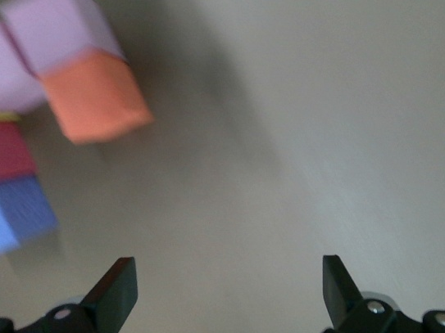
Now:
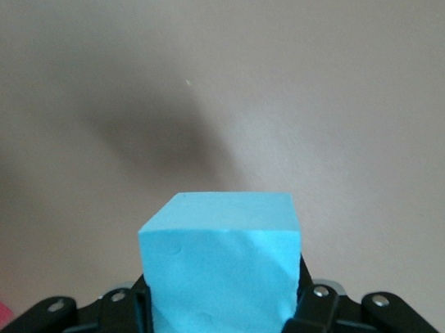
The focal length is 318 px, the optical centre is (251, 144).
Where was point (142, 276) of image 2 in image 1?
on the gripper
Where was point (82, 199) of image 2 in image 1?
out of view
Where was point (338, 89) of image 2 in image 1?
out of view
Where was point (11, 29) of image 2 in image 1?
[250, 219]
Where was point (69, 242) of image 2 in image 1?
out of view
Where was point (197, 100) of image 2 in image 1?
[401, 299]
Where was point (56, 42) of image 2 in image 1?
[285, 234]
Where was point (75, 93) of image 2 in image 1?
[294, 279]
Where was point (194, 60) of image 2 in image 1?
[405, 264]
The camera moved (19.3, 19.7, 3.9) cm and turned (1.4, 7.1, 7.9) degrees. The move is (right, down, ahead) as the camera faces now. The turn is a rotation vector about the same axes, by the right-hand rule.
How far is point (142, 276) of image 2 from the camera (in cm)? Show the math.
In image 1: it moves with the camera, so can't triangulate
Estimated depth ≈ 12.8 cm
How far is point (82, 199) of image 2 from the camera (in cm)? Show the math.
In image 1: out of view, so can't triangulate
Estimated depth ≈ 30.7 cm
